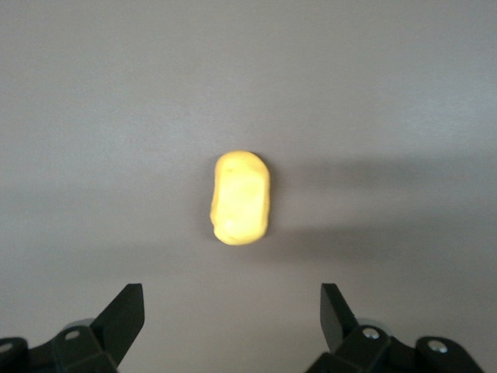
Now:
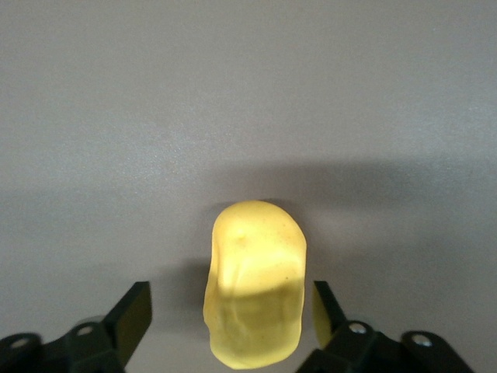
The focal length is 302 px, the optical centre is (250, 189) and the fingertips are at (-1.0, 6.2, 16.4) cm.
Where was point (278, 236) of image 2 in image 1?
[250, 167]
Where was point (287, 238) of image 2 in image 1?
[256, 169]
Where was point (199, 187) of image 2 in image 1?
[205, 145]
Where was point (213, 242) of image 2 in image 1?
[215, 175]
